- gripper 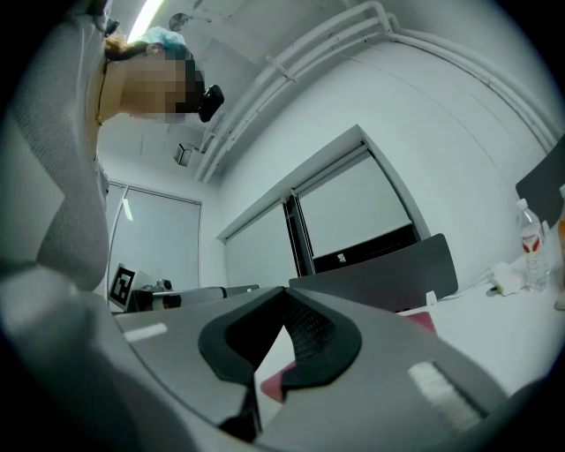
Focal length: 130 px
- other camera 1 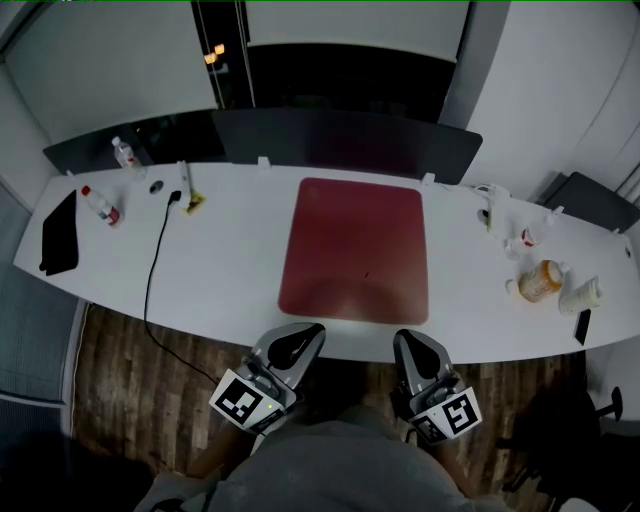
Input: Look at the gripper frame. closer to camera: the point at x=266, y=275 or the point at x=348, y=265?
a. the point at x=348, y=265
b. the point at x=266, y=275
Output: a
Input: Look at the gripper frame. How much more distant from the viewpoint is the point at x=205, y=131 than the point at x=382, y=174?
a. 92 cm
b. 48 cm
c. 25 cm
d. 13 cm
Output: a
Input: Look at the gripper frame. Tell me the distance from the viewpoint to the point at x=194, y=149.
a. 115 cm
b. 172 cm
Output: b
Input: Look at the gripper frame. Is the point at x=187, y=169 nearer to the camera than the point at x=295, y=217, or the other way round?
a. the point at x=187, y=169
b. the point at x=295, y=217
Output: b
